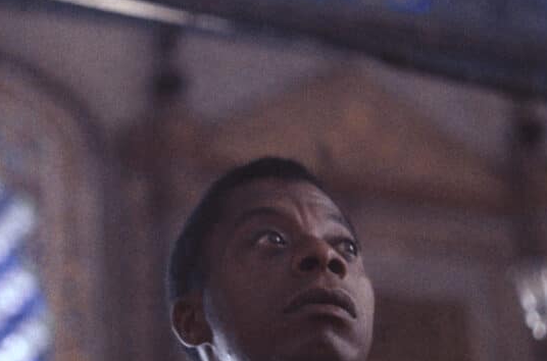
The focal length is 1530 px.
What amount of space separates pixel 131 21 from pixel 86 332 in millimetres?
1918

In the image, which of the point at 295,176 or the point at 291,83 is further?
the point at 291,83

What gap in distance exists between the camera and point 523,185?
938cm

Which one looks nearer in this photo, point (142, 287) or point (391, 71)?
point (142, 287)

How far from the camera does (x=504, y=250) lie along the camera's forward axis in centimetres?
921

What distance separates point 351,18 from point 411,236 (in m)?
1.31

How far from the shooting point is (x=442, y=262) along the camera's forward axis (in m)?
8.93

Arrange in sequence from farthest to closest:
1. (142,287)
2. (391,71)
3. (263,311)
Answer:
(391,71)
(142,287)
(263,311)

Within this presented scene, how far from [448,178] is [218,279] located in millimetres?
7471

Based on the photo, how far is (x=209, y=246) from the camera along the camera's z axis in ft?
6.21

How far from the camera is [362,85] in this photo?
9.26 metres

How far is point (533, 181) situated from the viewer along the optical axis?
938 centimetres

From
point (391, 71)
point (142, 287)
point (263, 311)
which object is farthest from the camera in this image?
point (391, 71)

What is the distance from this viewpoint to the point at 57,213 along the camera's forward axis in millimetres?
8212

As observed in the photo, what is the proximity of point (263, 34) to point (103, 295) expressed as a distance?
1842 millimetres

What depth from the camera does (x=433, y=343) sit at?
8.60 metres

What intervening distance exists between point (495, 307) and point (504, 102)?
4.94 feet

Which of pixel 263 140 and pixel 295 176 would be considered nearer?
pixel 295 176

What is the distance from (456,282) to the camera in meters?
8.95

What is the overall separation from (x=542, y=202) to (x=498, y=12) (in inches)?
46.6

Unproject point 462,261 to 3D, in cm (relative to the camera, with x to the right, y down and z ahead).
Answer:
(111, 48, 904)

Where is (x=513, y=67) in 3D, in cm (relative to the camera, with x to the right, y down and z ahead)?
(126, -59, 807)

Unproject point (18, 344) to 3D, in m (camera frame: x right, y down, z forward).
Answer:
(-1.31, 0.84, 7.85)
